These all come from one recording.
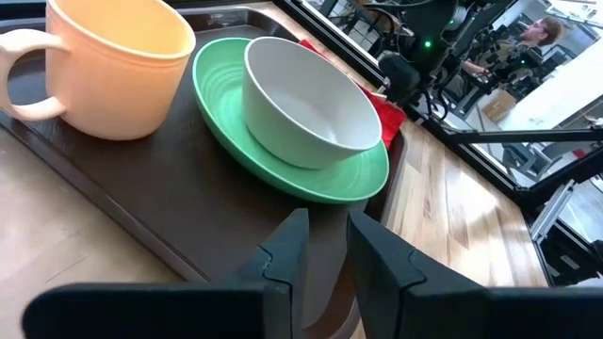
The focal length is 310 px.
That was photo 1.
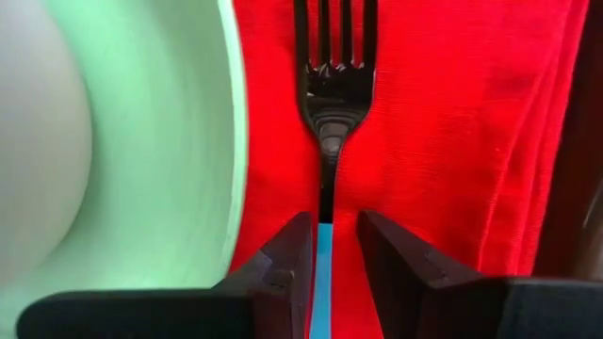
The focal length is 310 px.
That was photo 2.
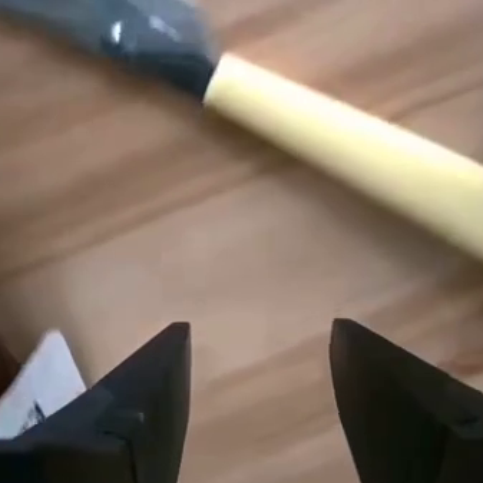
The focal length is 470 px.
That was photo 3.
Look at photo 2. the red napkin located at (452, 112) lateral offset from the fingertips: Right 0.04 m
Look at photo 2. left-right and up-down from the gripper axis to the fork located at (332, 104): Left 0.00 m, then up 0.04 m
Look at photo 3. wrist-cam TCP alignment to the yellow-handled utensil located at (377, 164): Right 0.02 m, then up 0.04 m
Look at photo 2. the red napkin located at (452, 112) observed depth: 0.10 m
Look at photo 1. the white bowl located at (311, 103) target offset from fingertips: Left 0.00 m, then up 0.00 m, then forward 0.32 m
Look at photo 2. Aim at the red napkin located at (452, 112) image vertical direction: Up
